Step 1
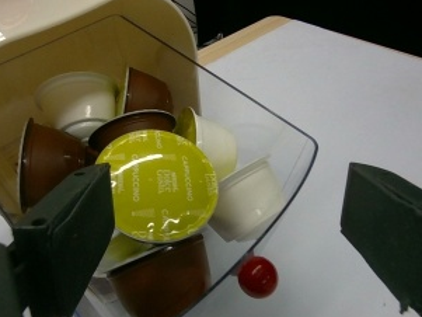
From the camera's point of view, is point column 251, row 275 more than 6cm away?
yes

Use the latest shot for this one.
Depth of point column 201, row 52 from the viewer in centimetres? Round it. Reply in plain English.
In camera coordinates, point column 201, row 52 has a depth of 53cm.

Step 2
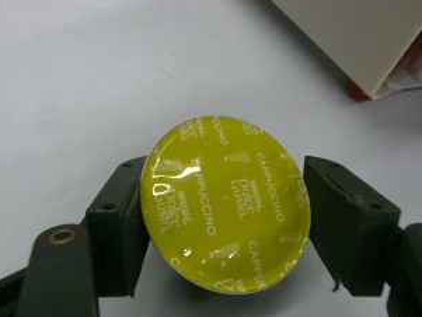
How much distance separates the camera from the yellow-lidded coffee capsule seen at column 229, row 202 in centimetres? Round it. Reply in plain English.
The distance between the lens and the yellow-lidded coffee capsule seen at column 229, row 202 is 8cm.

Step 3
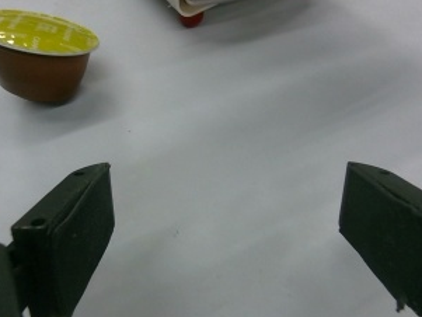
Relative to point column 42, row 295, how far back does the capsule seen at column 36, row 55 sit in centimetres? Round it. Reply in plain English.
The additional distance from the camera to the capsule seen at column 36, row 55, beyond point column 42, row 295, is 6cm.

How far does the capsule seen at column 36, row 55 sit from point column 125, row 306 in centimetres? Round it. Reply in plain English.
distance from point column 125, row 306 to the capsule seen at column 36, row 55 is roughly 11cm

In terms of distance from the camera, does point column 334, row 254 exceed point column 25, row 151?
no

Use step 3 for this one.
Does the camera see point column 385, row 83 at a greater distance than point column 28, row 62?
yes

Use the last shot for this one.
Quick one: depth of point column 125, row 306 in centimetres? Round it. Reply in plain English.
Point column 125, row 306 has a depth from the camera of 11cm.

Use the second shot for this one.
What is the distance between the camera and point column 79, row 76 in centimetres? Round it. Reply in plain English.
The depth of point column 79, row 76 is 16cm.

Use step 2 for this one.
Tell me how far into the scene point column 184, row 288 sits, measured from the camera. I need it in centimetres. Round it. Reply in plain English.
From where the picture was taken, point column 184, row 288 is about 11cm away.

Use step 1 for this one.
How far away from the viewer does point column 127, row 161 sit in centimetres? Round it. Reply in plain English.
The distance from the camera to point column 127, row 161 is 13cm.

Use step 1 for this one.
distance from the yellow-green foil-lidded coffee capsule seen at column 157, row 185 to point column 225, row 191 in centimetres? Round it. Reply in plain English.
From the yellow-green foil-lidded coffee capsule seen at column 157, row 185 to point column 225, row 191 it is 4cm.

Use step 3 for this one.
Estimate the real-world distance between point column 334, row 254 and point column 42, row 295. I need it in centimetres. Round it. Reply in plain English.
The distance of point column 334, row 254 from point column 42, row 295 is about 10cm.

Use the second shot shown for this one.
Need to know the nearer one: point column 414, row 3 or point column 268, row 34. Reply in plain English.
Of point column 414, row 3 and point column 268, row 34, the one in front from the camera's view is point column 414, row 3.

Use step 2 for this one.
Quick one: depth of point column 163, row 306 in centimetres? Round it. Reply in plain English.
The scene depth at point column 163, row 306 is 11cm.

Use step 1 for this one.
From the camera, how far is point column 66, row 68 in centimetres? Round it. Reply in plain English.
Along the camera's viewing axis, point column 66, row 68 is 20cm out.

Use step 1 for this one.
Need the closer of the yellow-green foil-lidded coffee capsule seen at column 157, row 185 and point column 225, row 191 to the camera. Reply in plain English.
Of the yellow-green foil-lidded coffee capsule seen at column 157, row 185 and point column 225, row 191, the shallower in depth is the yellow-green foil-lidded coffee capsule seen at column 157, row 185.

